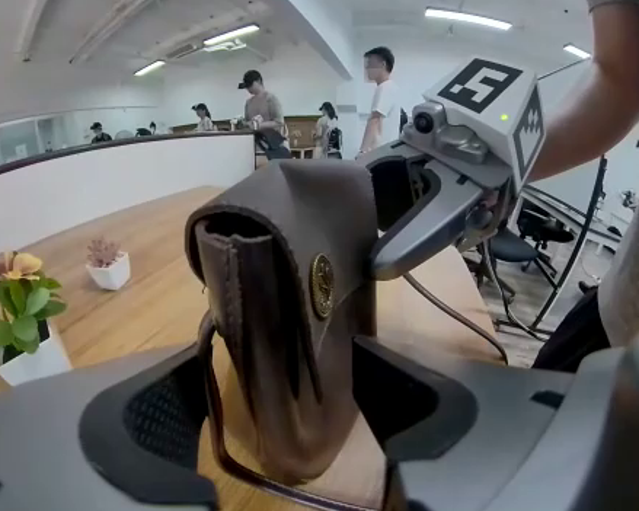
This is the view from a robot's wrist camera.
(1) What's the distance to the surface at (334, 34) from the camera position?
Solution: Approximately 6.9 feet.
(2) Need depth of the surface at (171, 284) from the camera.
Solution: Approximately 1.0 feet.
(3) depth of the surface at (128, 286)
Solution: Approximately 0.9 feet.
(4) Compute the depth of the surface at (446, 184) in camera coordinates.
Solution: Approximately 0.5 feet.
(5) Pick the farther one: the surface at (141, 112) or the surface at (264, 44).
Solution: The surface at (141, 112).
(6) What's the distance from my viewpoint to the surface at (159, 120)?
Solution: Approximately 14.1 feet.
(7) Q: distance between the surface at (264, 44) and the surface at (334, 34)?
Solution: Approximately 7.7 feet.
